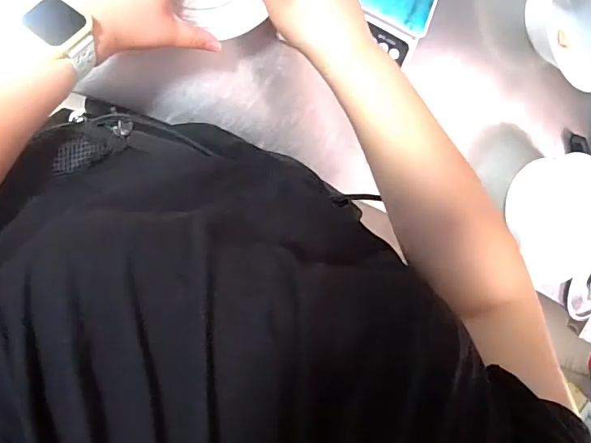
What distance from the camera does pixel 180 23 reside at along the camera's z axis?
1.295ft

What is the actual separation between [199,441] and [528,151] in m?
0.66

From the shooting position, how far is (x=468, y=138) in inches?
26.08

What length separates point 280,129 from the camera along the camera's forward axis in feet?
1.81

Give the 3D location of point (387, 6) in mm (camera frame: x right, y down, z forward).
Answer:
(109, -229, 497)

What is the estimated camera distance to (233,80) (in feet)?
1.72

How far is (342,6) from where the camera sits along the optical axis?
0.37m

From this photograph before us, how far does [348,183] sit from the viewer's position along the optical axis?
568mm

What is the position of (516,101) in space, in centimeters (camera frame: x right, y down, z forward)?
(32.6, -17.3, 65.6)

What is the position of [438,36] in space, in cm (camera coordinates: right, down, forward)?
(20.4, -24.9, 62.9)

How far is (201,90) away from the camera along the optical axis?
0.51 metres

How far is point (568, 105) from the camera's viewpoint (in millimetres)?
677

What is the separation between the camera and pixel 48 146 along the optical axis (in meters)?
0.36
